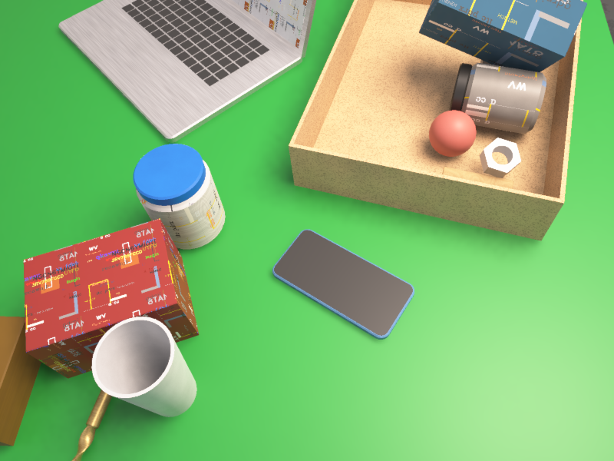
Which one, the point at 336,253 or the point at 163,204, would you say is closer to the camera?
the point at 163,204

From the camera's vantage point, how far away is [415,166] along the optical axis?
65.8cm

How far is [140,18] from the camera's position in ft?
2.78

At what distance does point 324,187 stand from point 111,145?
0.31 m

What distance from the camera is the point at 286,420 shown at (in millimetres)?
506

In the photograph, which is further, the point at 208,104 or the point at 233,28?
the point at 233,28

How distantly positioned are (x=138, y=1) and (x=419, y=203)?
60.8 centimetres

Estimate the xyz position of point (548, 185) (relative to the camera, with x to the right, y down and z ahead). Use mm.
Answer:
(282, -52, 604)

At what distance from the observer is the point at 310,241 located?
60.3 cm

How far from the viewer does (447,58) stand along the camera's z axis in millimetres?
759

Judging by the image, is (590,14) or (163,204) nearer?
(163,204)

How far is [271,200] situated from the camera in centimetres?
64.9

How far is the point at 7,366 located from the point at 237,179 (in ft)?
1.08

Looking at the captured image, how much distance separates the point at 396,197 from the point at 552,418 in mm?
279

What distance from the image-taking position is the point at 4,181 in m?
0.70

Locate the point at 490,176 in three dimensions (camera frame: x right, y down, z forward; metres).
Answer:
(0.217, -0.064, 0.614)

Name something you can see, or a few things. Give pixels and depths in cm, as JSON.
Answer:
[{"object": "phone", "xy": [344, 283], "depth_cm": 57.1}, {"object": "cup", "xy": [142, 365], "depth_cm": 50.2}, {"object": "nut", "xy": [503, 148], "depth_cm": 61.4}, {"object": "box", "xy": [506, 29], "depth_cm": 58.2}]

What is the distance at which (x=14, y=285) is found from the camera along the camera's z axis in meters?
0.61
